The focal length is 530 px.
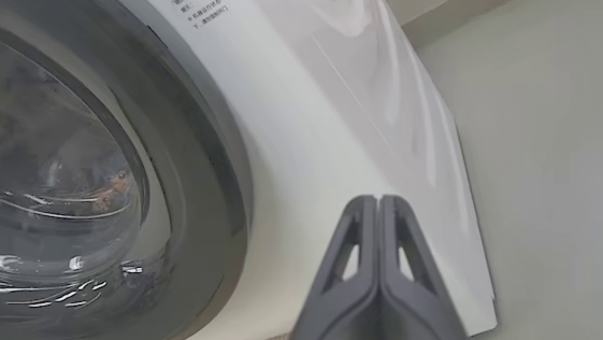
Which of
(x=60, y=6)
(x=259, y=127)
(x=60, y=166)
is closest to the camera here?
(x=60, y=6)

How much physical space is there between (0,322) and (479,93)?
72.1 cm

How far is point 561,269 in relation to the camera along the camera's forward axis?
22.23 inches

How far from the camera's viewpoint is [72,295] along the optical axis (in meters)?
0.545

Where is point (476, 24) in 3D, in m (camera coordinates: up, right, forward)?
(0.293, 0.350, 1.013)

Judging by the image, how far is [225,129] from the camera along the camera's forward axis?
0.376 metres

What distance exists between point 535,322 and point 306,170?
309 millimetres

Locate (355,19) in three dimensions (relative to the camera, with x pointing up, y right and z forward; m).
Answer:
(0.150, 0.053, 0.515)

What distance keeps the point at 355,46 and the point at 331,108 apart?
0.375 feet

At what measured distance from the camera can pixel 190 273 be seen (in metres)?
0.461

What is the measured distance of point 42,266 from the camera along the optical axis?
0.569 m

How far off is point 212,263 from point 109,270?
135 millimetres

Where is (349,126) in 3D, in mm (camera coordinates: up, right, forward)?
(34, 37, 404)

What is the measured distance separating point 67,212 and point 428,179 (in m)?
0.379

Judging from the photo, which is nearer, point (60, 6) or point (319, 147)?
point (60, 6)

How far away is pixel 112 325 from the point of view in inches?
21.11

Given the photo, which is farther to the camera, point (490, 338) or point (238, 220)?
point (490, 338)

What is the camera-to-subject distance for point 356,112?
1.382 ft

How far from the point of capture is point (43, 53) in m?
0.352

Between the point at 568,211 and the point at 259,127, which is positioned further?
the point at 568,211

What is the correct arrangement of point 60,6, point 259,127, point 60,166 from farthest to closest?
1. point 60,166
2. point 259,127
3. point 60,6

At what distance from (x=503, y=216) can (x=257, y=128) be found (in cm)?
39.7

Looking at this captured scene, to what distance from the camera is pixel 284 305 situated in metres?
0.549
